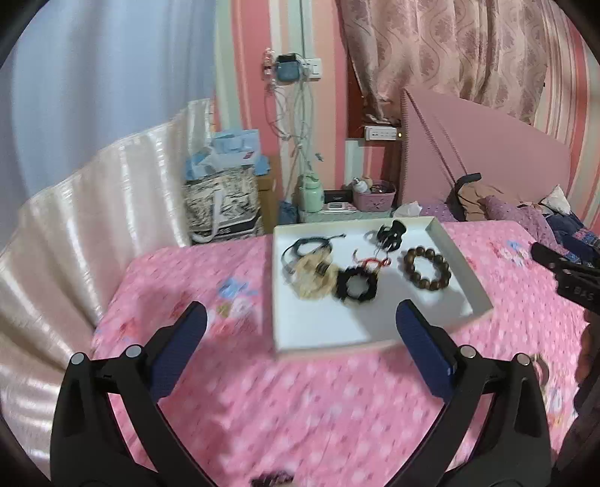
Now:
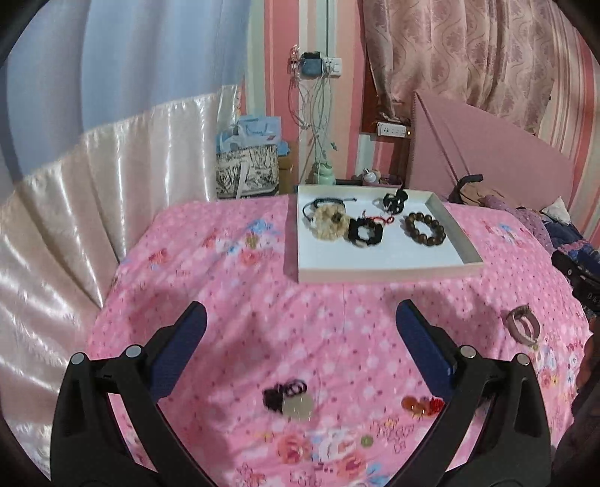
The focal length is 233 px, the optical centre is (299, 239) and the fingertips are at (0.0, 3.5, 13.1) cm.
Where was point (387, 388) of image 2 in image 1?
[378, 471]
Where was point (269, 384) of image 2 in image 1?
[255, 474]
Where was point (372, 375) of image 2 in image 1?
[363, 461]
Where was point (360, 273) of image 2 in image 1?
[349, 346]
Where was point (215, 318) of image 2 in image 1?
[191, 407]
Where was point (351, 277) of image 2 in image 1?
[339, 350]
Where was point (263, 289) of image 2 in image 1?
[240, 372]
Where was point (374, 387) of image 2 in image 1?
[364, 471]
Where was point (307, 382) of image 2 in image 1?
[293, 472]
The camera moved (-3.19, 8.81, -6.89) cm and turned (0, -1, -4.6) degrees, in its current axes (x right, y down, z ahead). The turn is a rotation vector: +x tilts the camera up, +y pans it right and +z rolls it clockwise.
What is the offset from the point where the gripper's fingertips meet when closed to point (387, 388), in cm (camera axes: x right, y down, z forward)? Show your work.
Match in image 1: (378, 471)
Lens distortion: too large to triangulate
Depth by eye: about 20.7 cm
Right of the camera: about 9.8 cm
Down from the camera: about 16.8 cm
Offset = (right, down, depth) - fingertips = (9.8, 16.8, 20.7) - (0.0, 3.5, 13.1) = (9.8, 13.3, 7.6) cm
Between the fingers? no
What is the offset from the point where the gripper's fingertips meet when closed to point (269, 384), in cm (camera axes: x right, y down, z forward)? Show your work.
Match in image 1: (255, 474)
Lens distortion: too large to triangulate
Depth by eye: about 21.4 cm
Right of the camera: about -3.2 cm
Down from the camera: about 15.8 cm
Offset = (right, down, depth) - fingertips = (-3.2, 15.8, 21.4) - (0.0, 3.5, 13.1) = (-3.2, 12.3, 8.3) cm
Between the fingers? no
